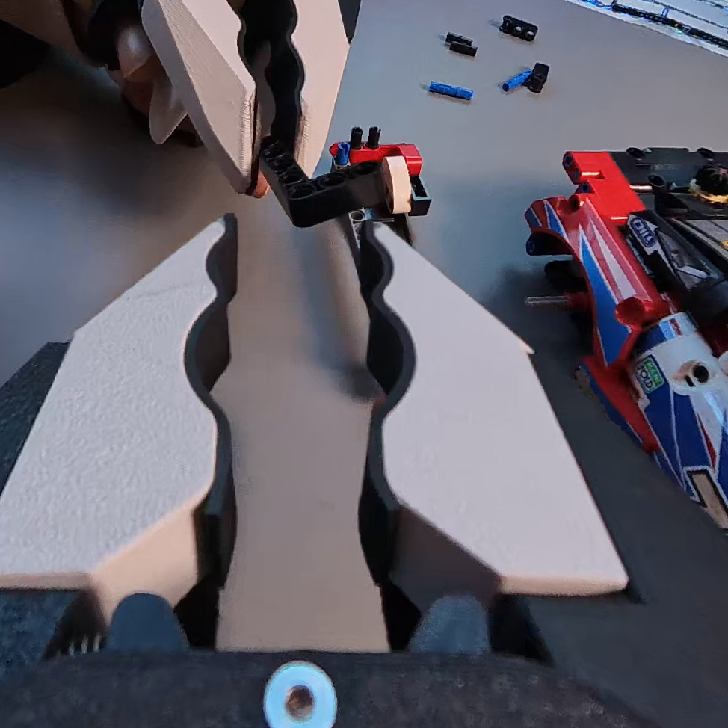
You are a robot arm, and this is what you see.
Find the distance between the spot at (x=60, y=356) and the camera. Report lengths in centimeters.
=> 8.8
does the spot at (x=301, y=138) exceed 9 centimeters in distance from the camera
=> yes
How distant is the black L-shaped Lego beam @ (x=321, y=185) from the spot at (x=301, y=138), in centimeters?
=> 3.2
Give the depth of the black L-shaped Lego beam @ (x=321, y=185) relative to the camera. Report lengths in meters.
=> 0.133
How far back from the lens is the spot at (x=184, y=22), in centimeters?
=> 14.7
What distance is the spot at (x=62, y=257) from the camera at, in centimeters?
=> 21.9
